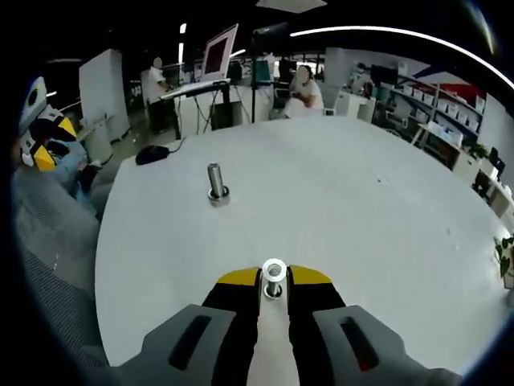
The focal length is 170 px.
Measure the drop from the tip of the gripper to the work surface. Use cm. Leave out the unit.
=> 6.4
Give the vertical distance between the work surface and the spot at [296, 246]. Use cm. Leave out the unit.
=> 0.0
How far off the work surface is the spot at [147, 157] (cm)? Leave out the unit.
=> 1.6
